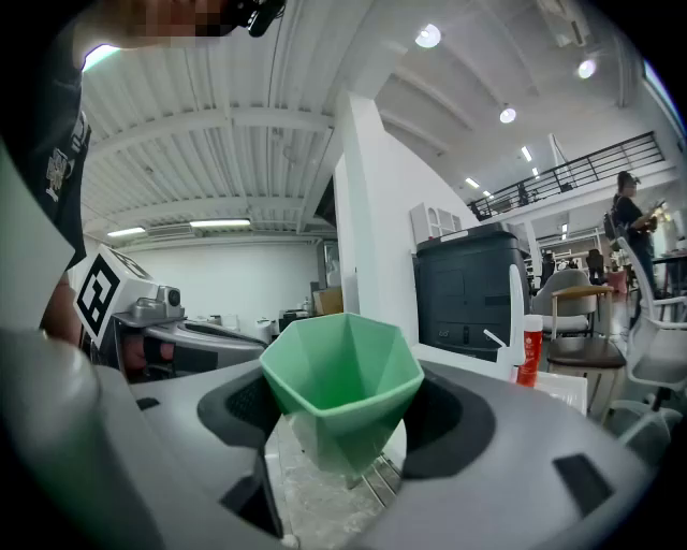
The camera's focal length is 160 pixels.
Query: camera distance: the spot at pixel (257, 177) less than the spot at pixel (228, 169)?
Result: no
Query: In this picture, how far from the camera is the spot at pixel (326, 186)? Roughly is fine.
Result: 2.3 m
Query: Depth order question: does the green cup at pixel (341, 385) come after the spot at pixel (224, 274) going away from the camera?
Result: no
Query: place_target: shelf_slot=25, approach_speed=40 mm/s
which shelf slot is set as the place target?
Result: slot 25
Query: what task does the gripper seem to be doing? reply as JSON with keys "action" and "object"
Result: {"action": "holding", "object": "green faceted cup"}
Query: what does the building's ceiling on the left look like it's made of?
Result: white corrugated metal
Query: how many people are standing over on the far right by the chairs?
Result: There is one person standing there.
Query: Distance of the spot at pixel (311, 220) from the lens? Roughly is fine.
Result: 3.4 m
